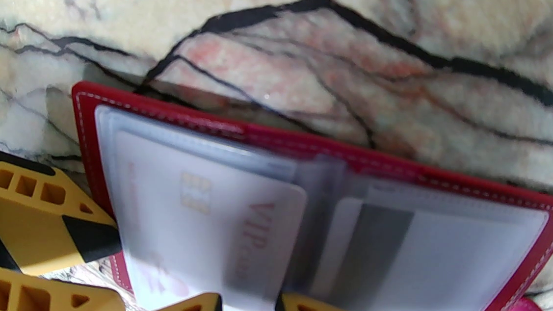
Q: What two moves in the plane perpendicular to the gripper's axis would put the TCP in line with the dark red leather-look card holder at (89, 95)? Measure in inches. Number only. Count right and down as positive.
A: (-2.0, -1.9)
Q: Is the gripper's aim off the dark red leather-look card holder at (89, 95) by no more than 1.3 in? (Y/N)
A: N
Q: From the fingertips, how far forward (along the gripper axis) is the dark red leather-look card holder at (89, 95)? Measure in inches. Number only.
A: 1.0
